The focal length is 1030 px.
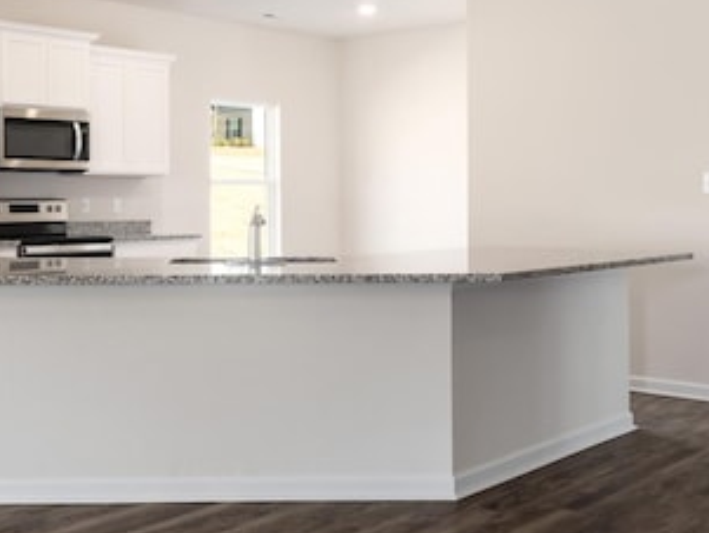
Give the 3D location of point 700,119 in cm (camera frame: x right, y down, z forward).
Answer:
(183, -79, 563)

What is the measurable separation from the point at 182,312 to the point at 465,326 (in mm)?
1025

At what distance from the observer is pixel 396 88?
8.83m

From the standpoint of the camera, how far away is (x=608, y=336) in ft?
15.8

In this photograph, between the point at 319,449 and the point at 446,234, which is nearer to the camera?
the point at 319,449

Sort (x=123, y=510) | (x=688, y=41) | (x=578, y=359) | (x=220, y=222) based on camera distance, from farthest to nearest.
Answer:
(x=220, y=222)
(x=688, y=41)
(x=578, y=359)
(x=123, y=510)

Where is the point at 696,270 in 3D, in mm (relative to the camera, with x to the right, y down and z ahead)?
(1809, 11, 5700)

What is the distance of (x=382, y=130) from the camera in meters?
8.95

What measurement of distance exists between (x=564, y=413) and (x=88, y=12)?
4.44 meters

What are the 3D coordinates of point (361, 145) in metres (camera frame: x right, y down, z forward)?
(0.06, -1.08, 9.11)

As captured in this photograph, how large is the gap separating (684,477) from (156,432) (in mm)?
2034

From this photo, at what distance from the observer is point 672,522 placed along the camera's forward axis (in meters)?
3.58

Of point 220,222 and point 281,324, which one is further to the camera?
point 220,222

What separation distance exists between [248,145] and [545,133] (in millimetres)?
3113

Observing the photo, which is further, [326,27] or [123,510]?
[326,27]

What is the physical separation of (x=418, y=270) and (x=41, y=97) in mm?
3628

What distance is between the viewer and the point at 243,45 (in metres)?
8.26

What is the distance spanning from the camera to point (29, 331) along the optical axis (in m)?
3.57

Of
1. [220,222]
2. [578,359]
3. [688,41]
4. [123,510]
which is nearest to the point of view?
[123,510]

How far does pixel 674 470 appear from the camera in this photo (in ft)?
13.9

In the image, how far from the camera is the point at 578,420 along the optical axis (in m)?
4.56

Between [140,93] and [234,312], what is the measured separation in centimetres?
381

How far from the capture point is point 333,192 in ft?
30.3
